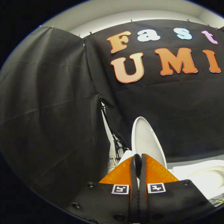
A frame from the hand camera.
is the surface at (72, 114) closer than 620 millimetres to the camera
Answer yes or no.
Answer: No
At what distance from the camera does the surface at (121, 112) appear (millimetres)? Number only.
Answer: 1232
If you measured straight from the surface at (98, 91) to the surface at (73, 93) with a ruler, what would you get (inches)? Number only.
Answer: 12.5
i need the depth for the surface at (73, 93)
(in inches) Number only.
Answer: 34.7
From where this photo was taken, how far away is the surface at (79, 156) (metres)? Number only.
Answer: 0.804
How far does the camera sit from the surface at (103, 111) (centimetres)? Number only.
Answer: 118.8
